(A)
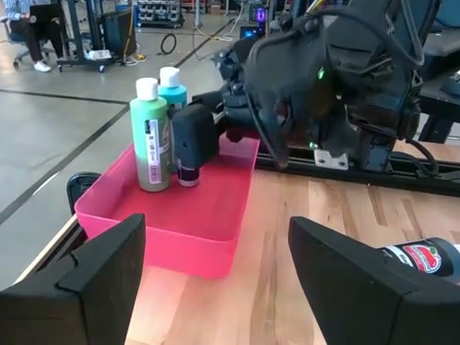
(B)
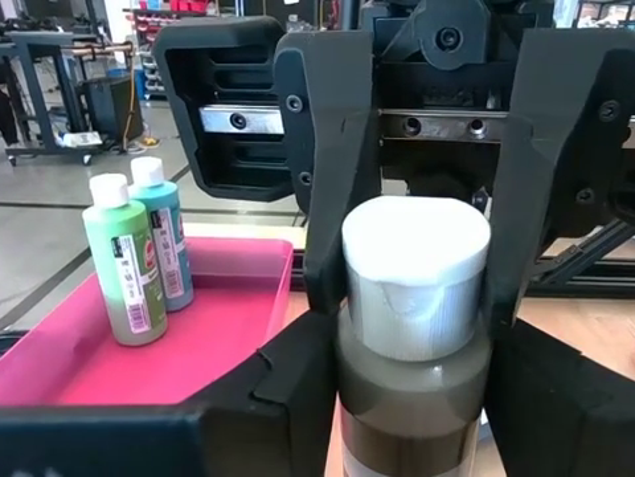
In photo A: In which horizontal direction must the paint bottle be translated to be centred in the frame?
right

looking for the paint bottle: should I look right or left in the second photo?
left

